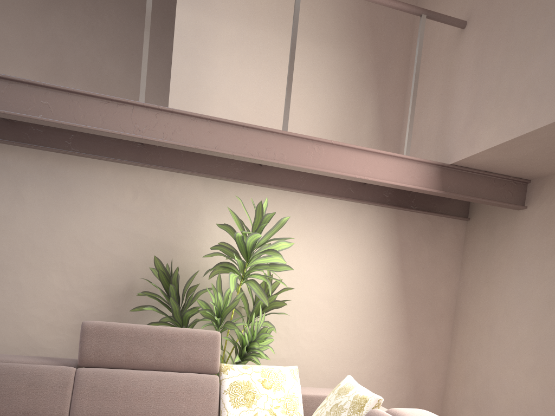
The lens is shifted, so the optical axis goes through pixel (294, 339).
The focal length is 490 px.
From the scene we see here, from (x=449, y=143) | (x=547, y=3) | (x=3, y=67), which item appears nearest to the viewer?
(x=547, y=3)

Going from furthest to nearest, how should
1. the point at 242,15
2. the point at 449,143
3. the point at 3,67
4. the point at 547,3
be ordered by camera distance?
the point at 3,67 → the point at 242,15 → the point at 449,143 → the point at 547,3

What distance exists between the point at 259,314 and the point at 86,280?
1.31 m

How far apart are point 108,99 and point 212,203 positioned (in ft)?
3.53

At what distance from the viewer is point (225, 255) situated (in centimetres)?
333

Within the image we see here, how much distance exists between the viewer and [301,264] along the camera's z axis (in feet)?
13.0

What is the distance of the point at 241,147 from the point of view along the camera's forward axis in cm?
306

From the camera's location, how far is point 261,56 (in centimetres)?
381

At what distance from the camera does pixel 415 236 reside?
4.22 meters

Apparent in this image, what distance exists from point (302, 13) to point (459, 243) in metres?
2.27

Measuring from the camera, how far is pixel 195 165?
12.0 feet

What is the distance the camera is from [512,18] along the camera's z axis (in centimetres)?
292

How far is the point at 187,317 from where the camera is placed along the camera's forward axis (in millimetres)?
3332

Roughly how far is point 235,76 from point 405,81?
1450 mm

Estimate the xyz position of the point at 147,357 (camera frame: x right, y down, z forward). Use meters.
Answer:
(-0.84, 0.11, 2.81)

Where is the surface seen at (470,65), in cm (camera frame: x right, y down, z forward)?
(118, -183, 329)

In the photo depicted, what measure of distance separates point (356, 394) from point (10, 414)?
1.77 meters

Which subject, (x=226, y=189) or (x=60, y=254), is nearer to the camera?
(x=60, y=254)

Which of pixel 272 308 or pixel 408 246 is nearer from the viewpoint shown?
pixel 272 308

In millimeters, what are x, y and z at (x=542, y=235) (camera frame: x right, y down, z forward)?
(1754, -733, 3466)

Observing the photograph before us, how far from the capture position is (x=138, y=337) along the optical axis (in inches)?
111

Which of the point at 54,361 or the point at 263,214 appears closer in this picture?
the point at 54,361

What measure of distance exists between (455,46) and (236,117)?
1666 millimetres
